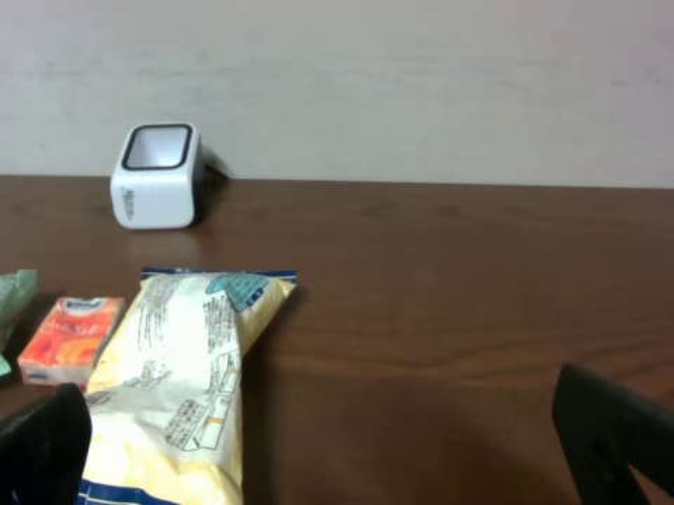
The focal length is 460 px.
What's the camera depth reading for the spot at pixel [239, 379] in mm? Just the number.
243
What's the camera depth reading for the spot at pixel [577, 114] in mm? Just the number.
543
What's the camera depth reading for the spot at pixel [347, 149] in mm? Just the number.
577
What's the camera depth reading for the spot at pixel [355, 347] in mm? Just the number.
341
